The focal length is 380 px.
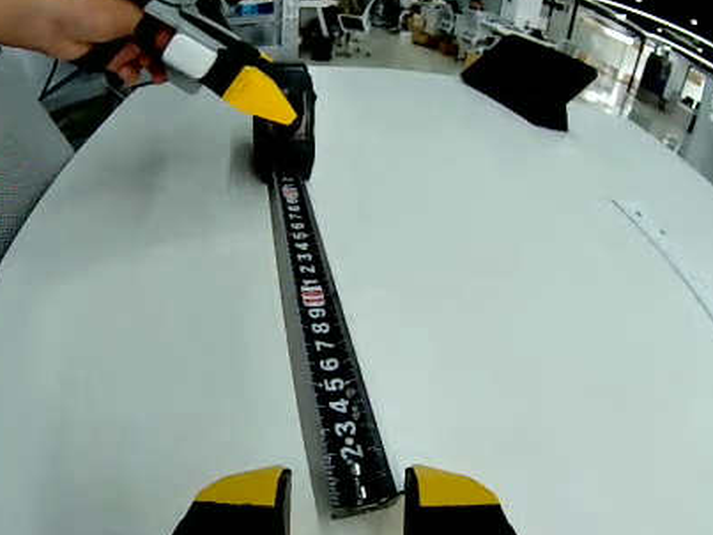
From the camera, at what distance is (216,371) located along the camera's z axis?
0.516 feet

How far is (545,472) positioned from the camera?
13.5 centimetres

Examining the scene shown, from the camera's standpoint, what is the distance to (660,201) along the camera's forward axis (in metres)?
0.375

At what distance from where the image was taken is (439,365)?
0.568ft

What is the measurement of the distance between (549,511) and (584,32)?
19.791 feet

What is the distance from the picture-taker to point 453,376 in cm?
16.9

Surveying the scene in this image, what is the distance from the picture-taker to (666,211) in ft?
1.168

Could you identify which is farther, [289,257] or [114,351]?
[289,257]

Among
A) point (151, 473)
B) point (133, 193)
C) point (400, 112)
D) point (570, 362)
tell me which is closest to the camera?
point (151, 473)

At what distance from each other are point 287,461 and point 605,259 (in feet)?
0.895

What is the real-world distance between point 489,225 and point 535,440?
160 millimetres

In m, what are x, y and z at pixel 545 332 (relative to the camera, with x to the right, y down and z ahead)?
(0.109, 0.036, 0.195)

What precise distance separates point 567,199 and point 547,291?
0.484ft

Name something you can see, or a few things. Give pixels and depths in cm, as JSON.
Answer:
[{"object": "case", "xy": [285, 139], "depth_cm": 26.1}, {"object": "blade", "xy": [324, 346], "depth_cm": 15.9}]

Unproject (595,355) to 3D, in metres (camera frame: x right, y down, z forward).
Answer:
(0.142, 0.050, 0.185)

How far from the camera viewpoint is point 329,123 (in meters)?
0.368

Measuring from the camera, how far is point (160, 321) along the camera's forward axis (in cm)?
17.2
